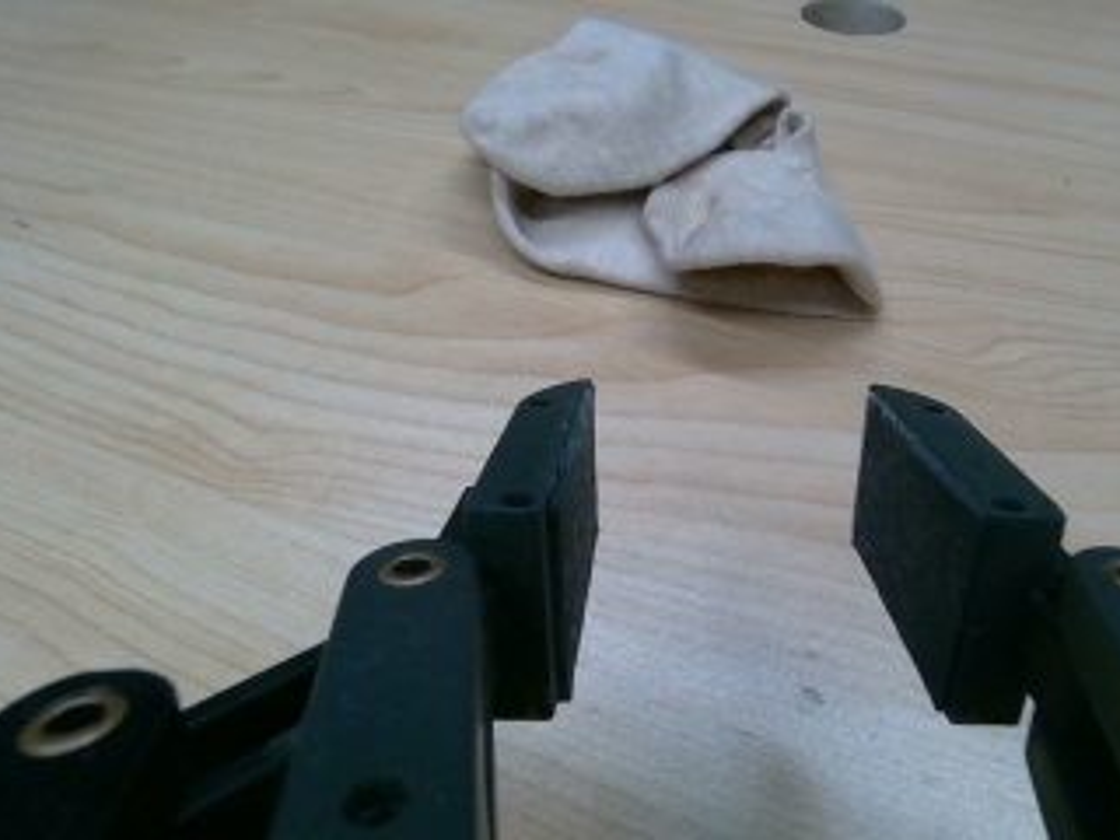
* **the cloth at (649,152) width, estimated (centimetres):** 10.4
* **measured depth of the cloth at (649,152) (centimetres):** 21.4
